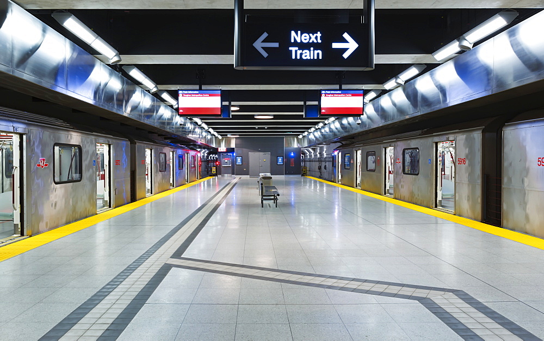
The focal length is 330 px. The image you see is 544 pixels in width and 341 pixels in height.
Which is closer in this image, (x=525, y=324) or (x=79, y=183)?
(x=525, y=324)

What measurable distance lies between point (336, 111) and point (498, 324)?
717 cm

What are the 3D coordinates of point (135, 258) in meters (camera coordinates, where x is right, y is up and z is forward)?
(-1.90, -1.22, 4.61)

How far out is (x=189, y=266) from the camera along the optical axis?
168 inches

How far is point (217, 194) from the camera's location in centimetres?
1386

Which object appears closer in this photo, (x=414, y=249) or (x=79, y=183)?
(x=414, y=249)

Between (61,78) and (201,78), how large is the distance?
13.7 ft

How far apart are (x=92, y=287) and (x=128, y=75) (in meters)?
7.19

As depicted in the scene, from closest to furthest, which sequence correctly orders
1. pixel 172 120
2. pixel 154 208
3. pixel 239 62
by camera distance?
pixel 239 62, pixel 154 208, pixel 172 120

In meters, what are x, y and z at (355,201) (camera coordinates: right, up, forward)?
(2.89, -1.06, 11.48)

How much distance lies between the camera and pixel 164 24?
6574 mm

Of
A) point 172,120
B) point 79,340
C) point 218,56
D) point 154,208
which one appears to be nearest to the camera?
point 79,340

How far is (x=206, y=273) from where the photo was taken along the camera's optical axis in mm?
3988

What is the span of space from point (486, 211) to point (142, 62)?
323 inches

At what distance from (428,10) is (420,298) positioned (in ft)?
17.6

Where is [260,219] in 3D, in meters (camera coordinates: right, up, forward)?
(-0.27, -1.15, 7.77)

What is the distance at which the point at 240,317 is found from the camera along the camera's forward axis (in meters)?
2.84

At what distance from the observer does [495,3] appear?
482 centimetres

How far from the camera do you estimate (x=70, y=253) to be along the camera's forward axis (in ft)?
15.9

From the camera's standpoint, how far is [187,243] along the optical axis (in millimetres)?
5461

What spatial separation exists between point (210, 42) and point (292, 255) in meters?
4.48

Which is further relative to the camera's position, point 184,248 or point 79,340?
point 184,248

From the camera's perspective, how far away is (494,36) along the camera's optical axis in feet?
20.4
